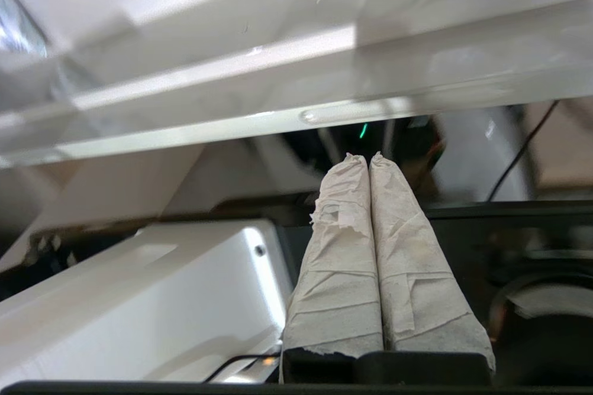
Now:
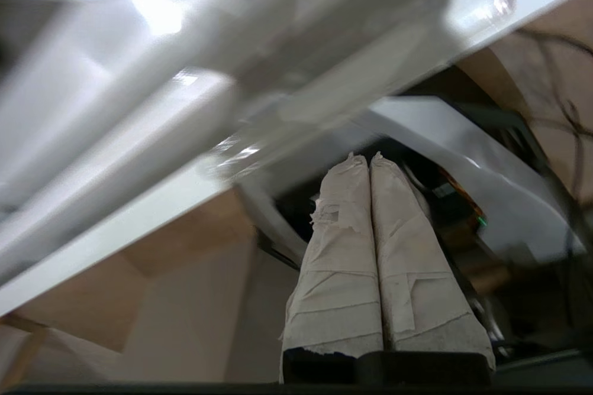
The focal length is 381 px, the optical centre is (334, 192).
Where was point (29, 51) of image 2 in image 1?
out of view
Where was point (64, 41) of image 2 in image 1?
out of view
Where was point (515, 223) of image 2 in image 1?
[470, 166]
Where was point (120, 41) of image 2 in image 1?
out of view
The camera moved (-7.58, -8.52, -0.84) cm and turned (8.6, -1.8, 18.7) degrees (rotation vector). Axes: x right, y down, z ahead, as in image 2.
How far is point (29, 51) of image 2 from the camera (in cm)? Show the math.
Same point in image 1: out of view, so can't triangulate
Depth by eye ≈ 29.9 cm
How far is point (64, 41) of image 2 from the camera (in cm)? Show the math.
Same point in image 1: out of view, so can't triangulate
Depth by eye ≈ 29.2 cm
